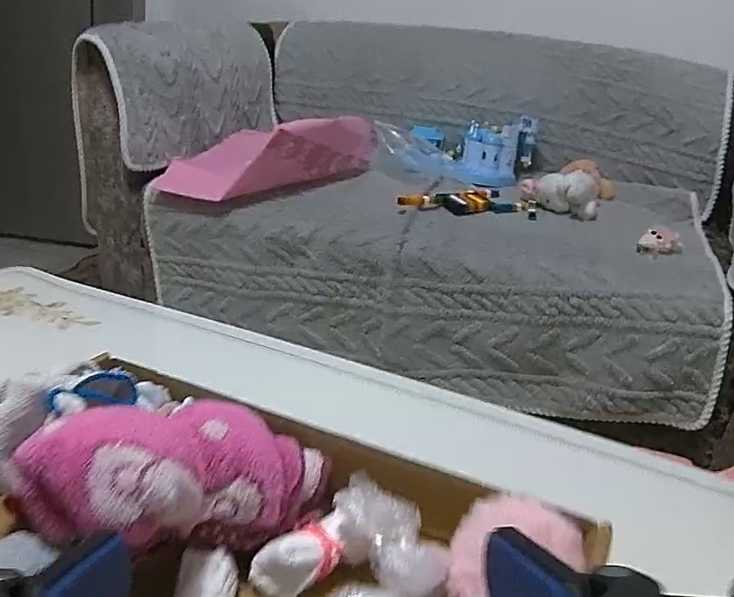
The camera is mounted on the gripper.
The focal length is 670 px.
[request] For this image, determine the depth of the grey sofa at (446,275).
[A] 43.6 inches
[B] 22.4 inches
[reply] A
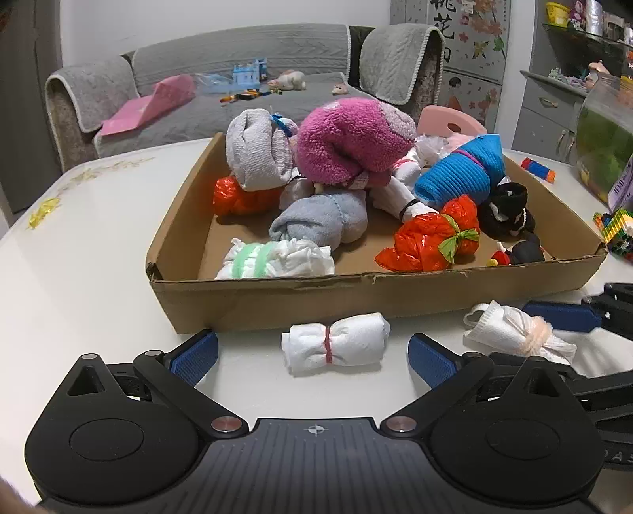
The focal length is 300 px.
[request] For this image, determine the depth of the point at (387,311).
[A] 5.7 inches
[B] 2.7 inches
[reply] A
